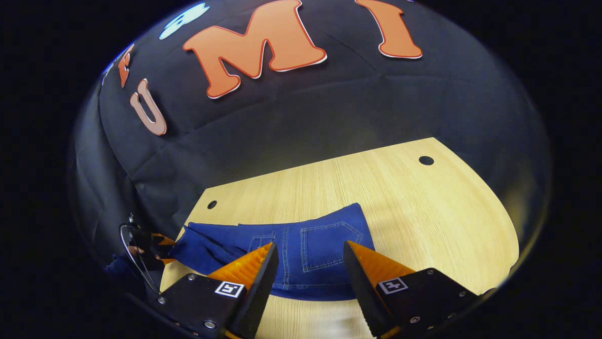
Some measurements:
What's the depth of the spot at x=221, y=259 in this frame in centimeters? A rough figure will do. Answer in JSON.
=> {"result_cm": 33}
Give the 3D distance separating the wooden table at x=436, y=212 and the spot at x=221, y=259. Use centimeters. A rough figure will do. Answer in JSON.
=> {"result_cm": 53}
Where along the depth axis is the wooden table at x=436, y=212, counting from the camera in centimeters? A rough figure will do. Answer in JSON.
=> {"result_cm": 27}
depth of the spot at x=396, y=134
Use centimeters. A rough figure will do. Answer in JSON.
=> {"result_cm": 51}
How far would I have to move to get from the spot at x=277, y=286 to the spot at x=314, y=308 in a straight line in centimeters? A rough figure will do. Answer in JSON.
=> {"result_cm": 9}
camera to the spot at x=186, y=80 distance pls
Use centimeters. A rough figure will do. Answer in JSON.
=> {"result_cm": 38}
